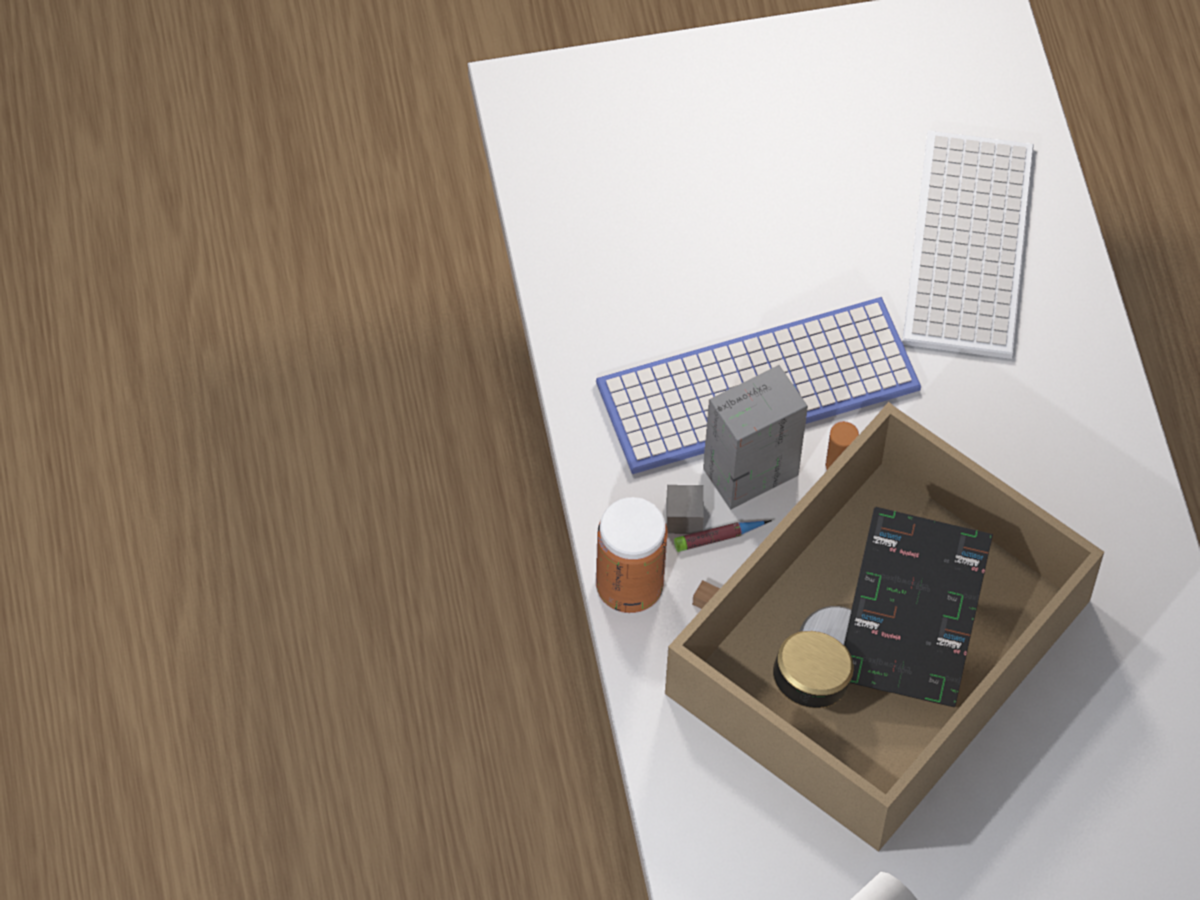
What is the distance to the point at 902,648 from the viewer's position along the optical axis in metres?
4.12

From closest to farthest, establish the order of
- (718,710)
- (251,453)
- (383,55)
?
(718,710), (251,453), (383,55)

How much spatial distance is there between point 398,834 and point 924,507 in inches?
36.69

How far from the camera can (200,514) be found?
16.471 feet

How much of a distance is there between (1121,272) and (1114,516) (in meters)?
1.03

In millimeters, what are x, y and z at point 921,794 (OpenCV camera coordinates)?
(352, 378, 4067)

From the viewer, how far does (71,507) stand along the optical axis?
16.478 ft

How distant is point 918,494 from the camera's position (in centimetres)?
427.4

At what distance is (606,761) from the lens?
4.85 meters

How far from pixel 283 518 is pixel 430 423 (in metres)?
0.25

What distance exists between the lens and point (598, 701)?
4.89 meters

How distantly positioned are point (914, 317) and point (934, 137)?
260mm

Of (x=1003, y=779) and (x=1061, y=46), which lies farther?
(x=1061, y=46)

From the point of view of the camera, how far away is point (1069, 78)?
5.40m

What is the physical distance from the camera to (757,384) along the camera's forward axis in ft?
13.64

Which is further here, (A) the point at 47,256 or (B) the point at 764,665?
(A) the point at 47,256

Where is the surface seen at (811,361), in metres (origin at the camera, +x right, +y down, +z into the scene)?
(0.248, -0.104, 4.343)
